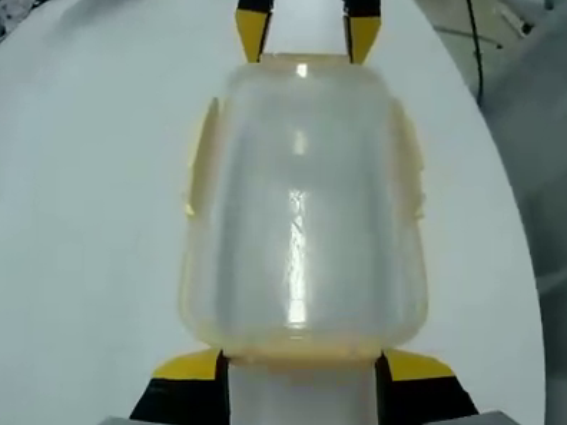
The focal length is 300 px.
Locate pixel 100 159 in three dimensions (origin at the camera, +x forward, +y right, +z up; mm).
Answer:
(252, -176, 50)

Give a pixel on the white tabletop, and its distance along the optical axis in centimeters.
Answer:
[47,223], 22.4 centimeters

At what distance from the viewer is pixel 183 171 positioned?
0.781ft

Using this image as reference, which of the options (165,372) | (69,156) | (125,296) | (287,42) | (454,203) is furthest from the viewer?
(287,42)

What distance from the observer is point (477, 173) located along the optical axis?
225 millimetres

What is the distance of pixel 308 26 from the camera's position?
1.086 feet

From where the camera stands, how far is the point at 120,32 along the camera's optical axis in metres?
0.374

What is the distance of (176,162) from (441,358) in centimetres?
25.0

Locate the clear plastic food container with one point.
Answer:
(302, 223)

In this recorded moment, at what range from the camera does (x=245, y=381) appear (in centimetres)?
16.6

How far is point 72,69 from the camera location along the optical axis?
342 millimetres

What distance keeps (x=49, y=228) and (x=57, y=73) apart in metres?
0.299

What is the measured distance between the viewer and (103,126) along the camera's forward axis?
272mm

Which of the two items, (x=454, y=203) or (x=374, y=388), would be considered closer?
(x=374, y=388)

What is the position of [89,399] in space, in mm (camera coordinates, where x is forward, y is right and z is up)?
(157, -145, -137)

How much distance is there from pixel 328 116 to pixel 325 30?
0.189m

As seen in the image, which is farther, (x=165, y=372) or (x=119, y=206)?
(x=119, y=206)

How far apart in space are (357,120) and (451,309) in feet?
0.501

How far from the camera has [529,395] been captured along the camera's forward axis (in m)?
0.139
